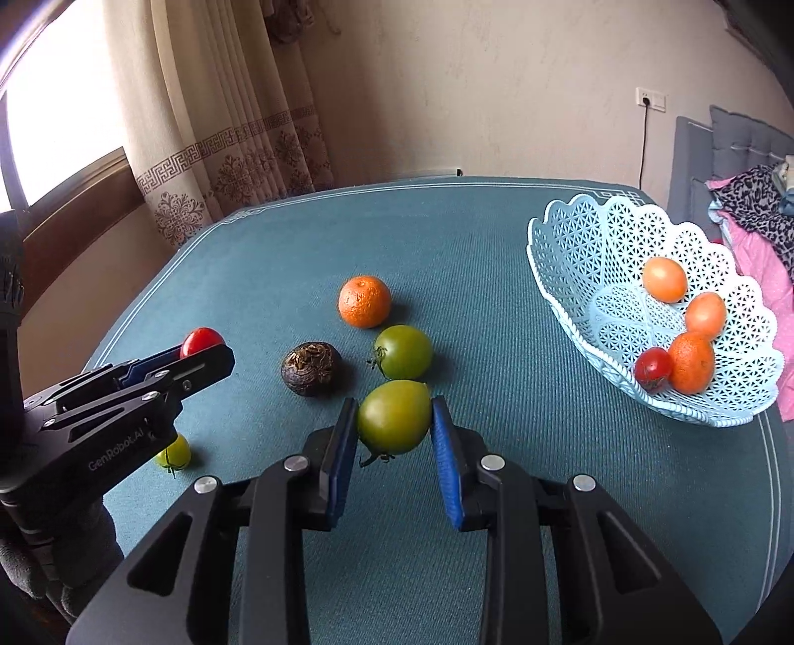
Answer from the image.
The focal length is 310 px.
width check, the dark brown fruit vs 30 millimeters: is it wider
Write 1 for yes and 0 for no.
1

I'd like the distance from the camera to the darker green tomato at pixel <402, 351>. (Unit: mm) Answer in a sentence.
I'd estimate 176 millimeters.

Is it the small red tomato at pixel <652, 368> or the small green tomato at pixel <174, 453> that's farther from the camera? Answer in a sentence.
The small green tomato is deeper.

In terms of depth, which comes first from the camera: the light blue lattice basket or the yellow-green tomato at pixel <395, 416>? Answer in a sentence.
The nearer one is the yellow-green tomato.

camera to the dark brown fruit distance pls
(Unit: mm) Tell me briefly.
Roughly 187 millimeters from the viewpoint.

